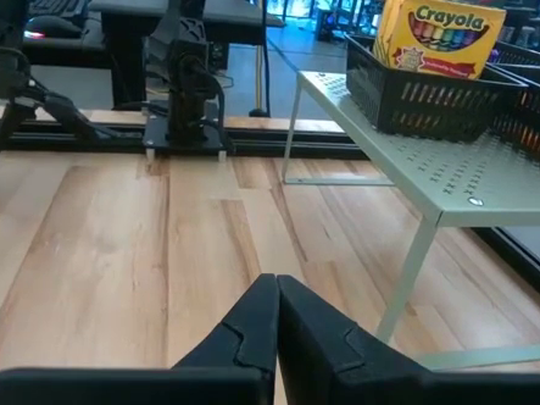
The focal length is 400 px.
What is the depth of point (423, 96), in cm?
30.2
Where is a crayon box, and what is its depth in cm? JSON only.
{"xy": [438, 34], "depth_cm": 30.8}
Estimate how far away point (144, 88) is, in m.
0.971
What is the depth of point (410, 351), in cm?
33.5
